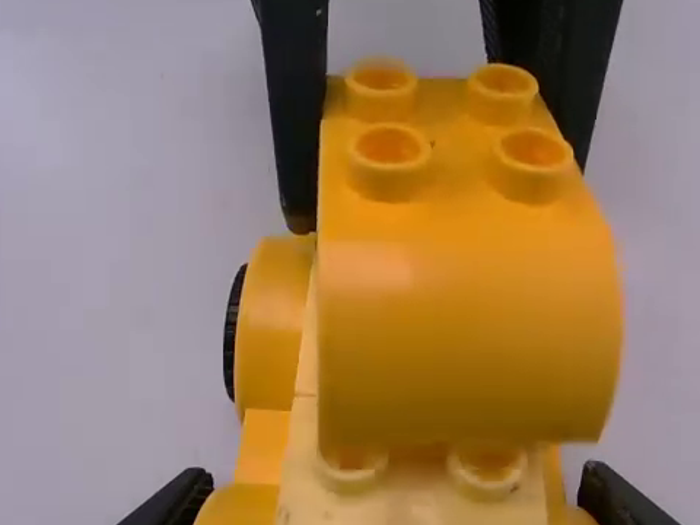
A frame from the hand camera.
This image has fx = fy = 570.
Of the two, the spot at (352,164) and the spot at (533,53), the one nearest the camera is the spot at (352,164).
The distance of the spot at (690,222) from the spot at (113,346) is about 5.8 in.
The depth gap between the spot at (566,241) and the farther spot at (113,346) is 2.5 in.
Ranking the spot at (318,98) and the spot at (690,222) by depth, the farther comes out as the spot at (690,222).
